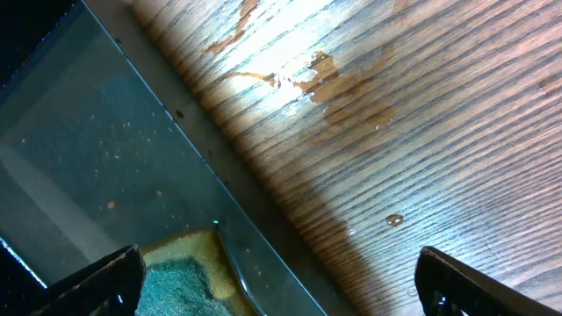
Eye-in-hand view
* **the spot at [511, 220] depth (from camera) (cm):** 13.4
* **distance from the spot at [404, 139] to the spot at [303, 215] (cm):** 6.3
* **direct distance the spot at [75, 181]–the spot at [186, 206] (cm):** 6.9
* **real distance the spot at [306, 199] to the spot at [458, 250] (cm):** 8.0
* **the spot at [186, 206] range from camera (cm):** 15.6
